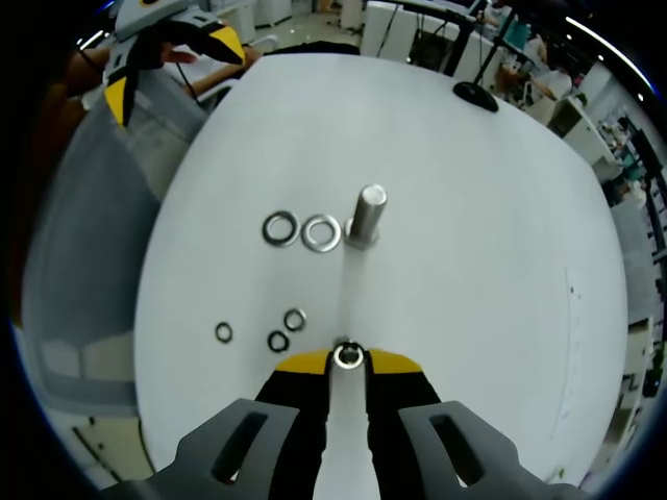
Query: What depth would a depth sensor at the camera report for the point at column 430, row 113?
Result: around 27.3 centimeters
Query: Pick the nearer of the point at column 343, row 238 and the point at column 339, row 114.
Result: the point at column 343, row 238
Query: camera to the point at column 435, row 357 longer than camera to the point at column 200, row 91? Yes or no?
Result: no
